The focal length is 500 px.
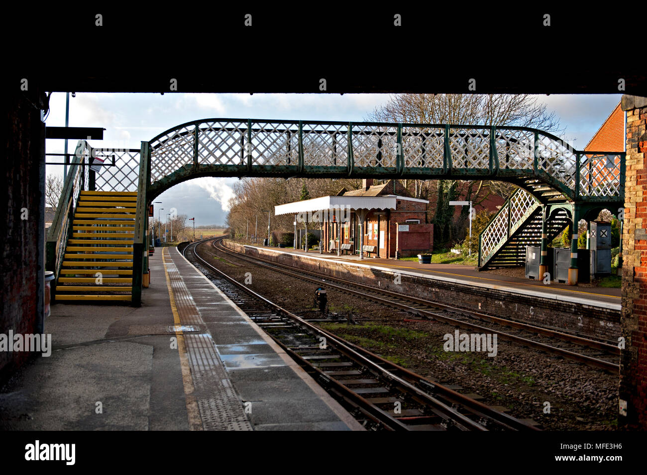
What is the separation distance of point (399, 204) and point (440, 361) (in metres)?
20.3

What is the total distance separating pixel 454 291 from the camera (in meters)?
16.4

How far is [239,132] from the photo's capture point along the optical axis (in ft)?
46.9

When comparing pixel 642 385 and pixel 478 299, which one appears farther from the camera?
pixel 478 299

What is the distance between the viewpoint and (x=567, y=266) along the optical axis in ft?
51.4

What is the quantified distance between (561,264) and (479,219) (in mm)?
8966

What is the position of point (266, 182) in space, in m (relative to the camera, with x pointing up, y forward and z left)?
(6.25, 56.84, 6.42)

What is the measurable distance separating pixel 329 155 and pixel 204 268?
17852 millimetres

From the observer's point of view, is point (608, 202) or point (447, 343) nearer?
point (447, 343)

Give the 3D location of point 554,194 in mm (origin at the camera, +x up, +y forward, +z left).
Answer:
(1414, 16391, -7490)

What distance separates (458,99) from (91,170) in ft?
76.9

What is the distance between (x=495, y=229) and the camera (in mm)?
20234

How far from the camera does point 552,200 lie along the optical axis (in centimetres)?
1691

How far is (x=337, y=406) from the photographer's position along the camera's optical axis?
5.52 m

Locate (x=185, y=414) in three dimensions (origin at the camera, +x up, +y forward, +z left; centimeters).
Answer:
(-182, 517, 141)

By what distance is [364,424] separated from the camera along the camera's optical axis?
221 inches

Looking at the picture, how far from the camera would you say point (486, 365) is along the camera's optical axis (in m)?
8.66

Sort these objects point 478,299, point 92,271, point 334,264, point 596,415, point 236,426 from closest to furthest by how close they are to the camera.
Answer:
1. point 236,426
2. point 596,415
3. point 92,271
4. point 478,299
5. point 334,264

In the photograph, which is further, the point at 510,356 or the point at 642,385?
the point at 510,356

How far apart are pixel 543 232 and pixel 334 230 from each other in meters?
23.0

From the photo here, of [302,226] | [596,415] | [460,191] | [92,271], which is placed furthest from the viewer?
[302,226]

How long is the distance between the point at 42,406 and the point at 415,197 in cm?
2799

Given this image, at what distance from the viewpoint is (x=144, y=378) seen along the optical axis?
6.41 meters
